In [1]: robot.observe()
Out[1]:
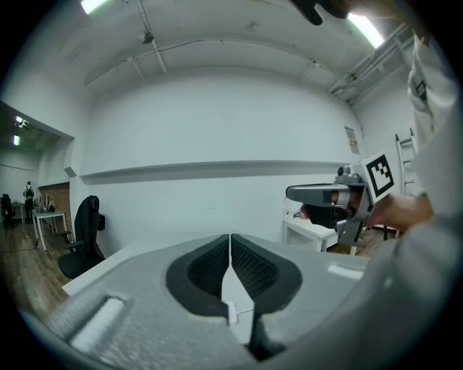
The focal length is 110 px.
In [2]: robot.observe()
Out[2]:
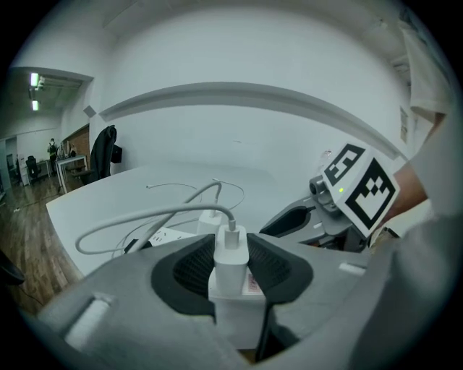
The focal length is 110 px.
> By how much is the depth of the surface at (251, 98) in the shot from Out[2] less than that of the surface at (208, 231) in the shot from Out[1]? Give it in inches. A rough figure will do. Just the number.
12
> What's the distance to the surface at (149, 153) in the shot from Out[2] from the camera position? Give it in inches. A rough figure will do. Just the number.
46
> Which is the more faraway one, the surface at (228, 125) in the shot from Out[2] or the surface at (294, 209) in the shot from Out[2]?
surface at (228, 125) in the shot from Out[2]
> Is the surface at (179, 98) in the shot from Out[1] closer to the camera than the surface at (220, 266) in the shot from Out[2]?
no
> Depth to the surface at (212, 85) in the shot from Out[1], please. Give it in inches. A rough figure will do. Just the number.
46
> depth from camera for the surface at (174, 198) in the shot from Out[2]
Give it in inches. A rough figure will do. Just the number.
14
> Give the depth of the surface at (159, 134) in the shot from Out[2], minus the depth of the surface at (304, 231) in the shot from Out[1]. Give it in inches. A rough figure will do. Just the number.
9
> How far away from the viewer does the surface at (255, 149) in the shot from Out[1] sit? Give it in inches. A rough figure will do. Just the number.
45
